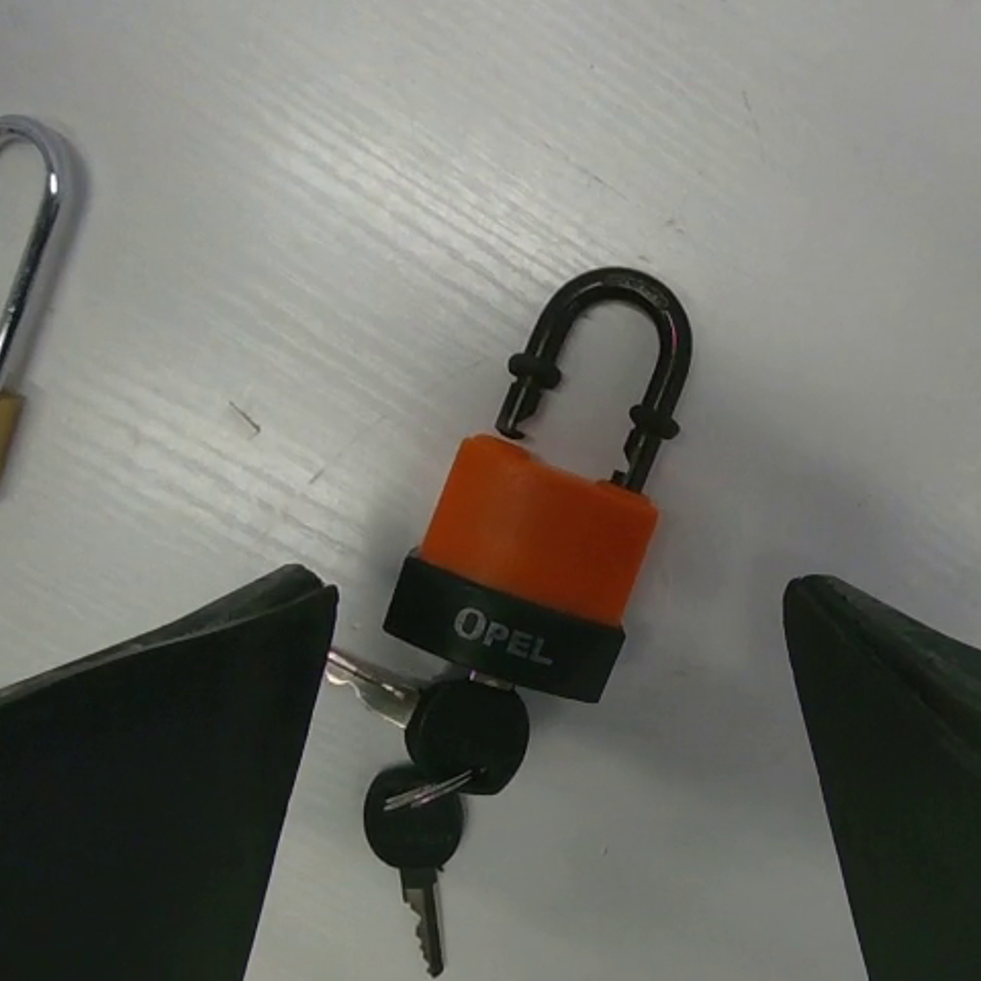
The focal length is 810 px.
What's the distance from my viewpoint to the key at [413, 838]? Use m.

~0.180 metres

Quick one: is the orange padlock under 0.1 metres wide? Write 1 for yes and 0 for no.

1

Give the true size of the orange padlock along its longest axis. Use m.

~0.085 metres

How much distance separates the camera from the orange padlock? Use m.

~0.154 metres

